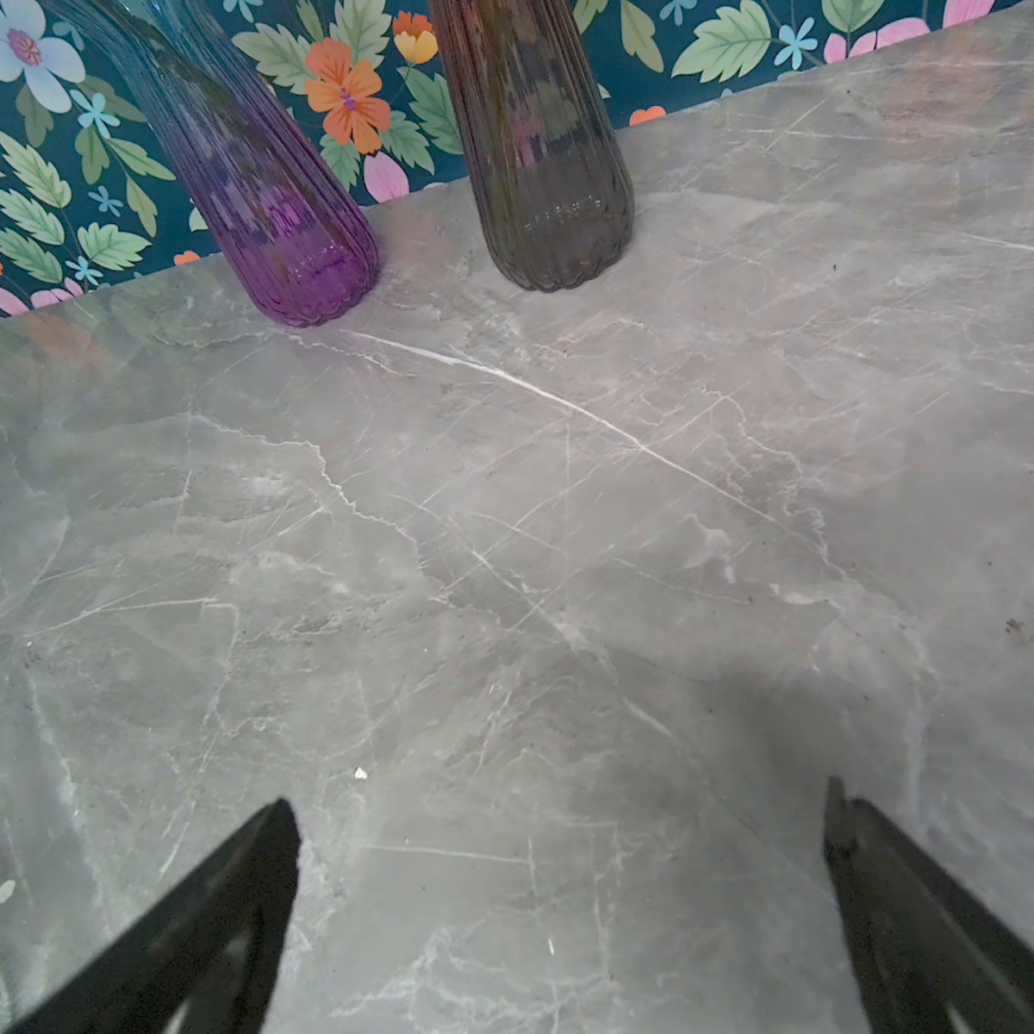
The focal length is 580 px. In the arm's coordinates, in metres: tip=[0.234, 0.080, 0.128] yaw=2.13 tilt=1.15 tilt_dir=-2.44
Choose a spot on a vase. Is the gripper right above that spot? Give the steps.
Vase: pixel (537, 134)
Spot straight below the gripper: (671, 903)
Error right in the image ≈ -0.020 m
Error up in the image ≈ 0.330 m
Image right, in the arm's axes = (cos(yaw), sin(yaw)) = (cos(2.13), sin(2.13)) = (-0.531, 0.848)
Image up, in the arm's axes = (-sin(yaw), cos(yaw)) = (-0.848, -0.531)
Move = error right * image right + error up * image up = -0.020 * (-0.531, 0.848) + 0.330 * (-0.848, -0.531) = (-0.269, -0.192) m
Target = tip + move = (0.234, 0.080) + (-0.269, -0.192) = (-0.035, -0.112) m
Length of the move = sqrt((-0.269)^2 + (-0.192)^2) = 0.330 m
Lined up (within 0.02 m)? 0.330 >= 0.02, so no
